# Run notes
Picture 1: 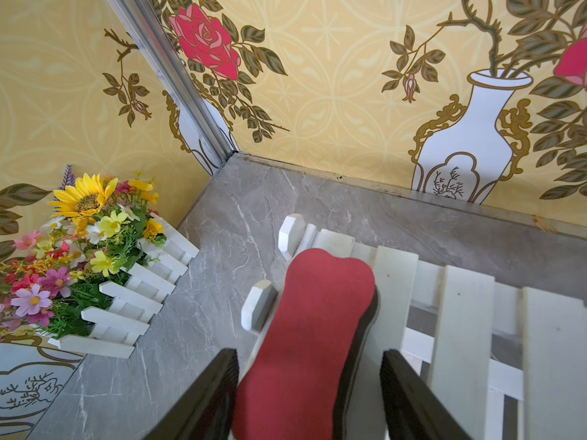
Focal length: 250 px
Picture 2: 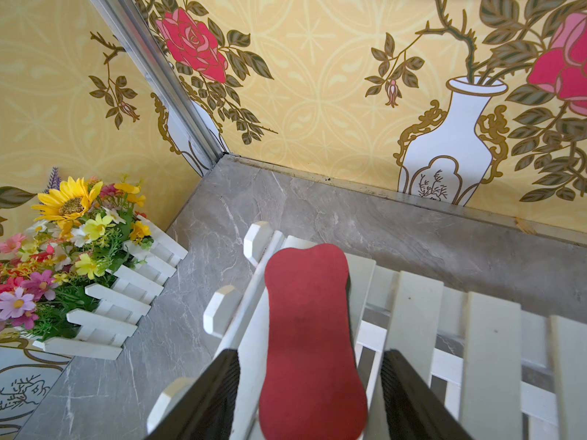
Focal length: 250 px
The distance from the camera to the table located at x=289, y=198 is 51.4 centimeters.
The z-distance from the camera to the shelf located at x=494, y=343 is 9.5 centimeters.
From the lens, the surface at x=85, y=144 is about 42.5 centimeters away.
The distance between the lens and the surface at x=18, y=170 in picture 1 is 35.2 centimeters.
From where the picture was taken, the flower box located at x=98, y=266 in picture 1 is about 33.1 centimeters away.
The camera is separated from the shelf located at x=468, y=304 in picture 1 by 10.0 centimeters.
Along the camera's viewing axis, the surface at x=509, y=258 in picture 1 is 36.2 centimeters out.
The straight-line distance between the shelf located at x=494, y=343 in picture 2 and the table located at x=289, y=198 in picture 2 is 43.7 centimeters.
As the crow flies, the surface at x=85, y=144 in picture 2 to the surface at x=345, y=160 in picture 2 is 44.8 centimeters.
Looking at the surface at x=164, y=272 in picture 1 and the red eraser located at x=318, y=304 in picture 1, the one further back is the surface at x=164, y=272 in picture 1.
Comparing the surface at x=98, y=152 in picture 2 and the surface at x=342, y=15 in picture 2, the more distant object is the surface at x=98, y=152 in picture 2.
